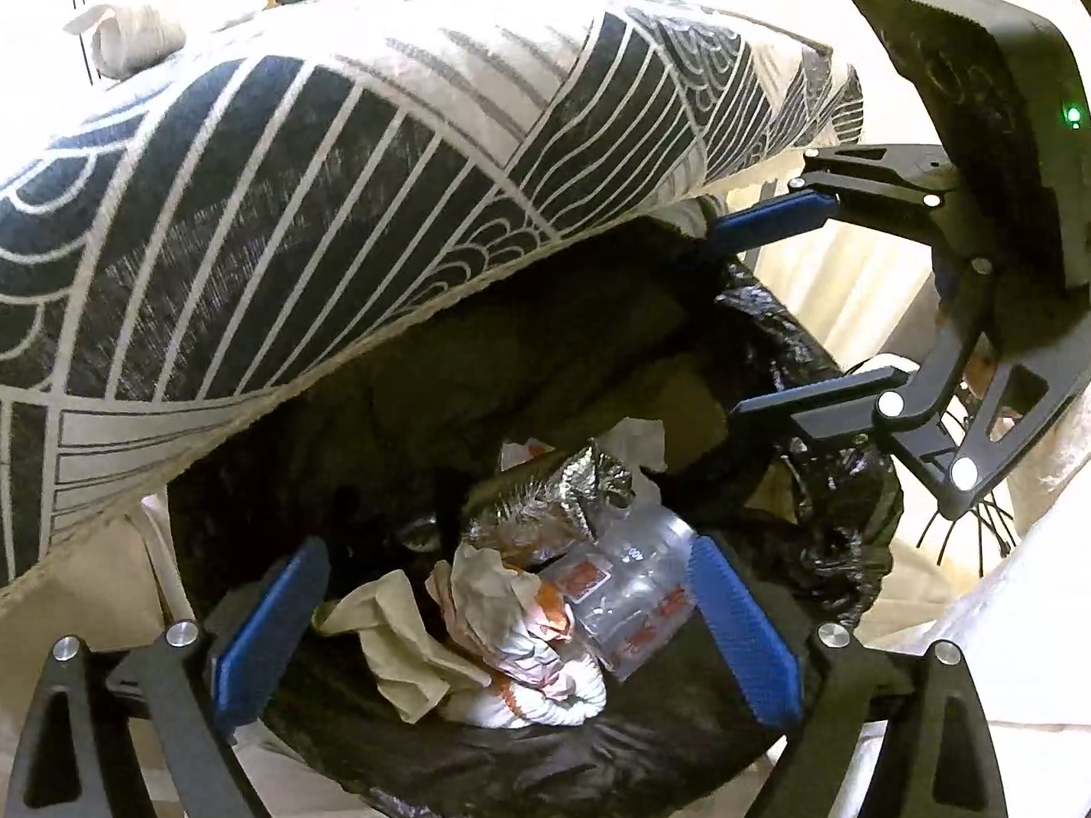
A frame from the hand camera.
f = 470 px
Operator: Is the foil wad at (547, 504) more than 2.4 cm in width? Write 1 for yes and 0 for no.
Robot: 1
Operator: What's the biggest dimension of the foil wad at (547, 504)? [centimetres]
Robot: 8.4
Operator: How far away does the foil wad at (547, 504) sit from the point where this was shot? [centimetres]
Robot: 21.6
